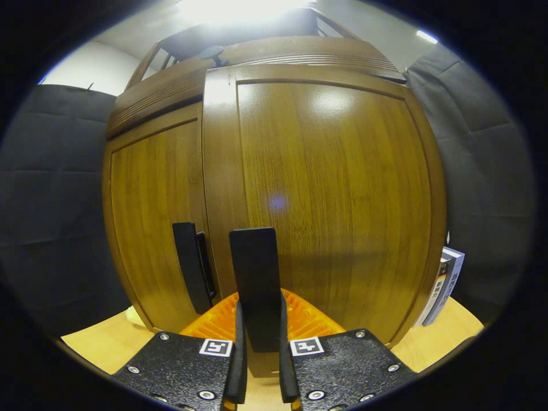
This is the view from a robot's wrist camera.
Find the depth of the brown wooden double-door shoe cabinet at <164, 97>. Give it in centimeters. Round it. About 21 centimeters
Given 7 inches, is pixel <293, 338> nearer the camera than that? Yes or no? Yes
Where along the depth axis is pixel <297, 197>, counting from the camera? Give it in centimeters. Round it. About 18 centimeters
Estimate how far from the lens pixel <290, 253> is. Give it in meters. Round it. About 0.18 meters
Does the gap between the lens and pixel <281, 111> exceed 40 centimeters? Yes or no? No
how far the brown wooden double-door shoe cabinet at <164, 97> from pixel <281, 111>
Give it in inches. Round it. About 8 inches
